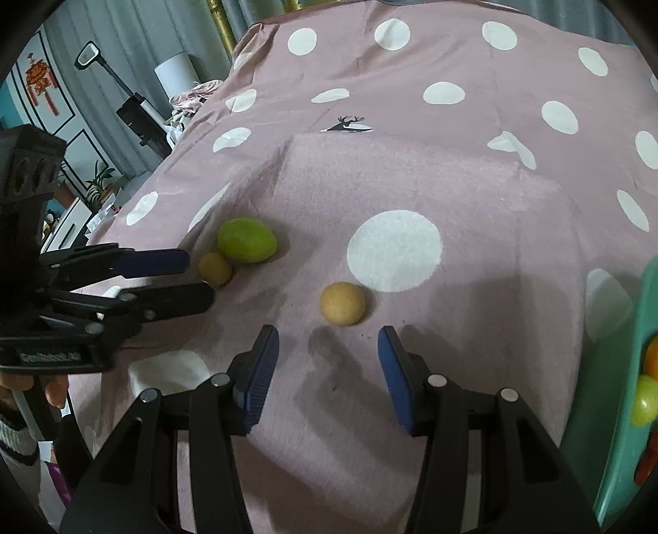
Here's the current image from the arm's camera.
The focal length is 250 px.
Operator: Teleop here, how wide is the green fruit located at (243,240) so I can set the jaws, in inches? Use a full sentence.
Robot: The green fruit located at (243,240) is approximately 1.3 inches in width.
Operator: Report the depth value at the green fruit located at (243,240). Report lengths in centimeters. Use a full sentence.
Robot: The green fruit located at (243,240) sits 17.6 centimeters from the camera.
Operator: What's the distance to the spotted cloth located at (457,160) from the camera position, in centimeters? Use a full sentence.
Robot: In this image, the depth of the spotted cloth located at (457,160) is roughly 17.8 centimeters.
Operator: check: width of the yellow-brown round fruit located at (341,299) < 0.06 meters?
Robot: Yes
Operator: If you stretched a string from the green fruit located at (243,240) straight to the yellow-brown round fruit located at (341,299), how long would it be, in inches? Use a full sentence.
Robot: The green fruit located at (243,240) and the yellow-brown round fruit located at (341,299) are 3.4 inches apart.
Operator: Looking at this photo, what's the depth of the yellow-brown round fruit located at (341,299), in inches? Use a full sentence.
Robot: The yellow-brown round fruit located at (341,299) appears at a camera distance of 5.6 inches.
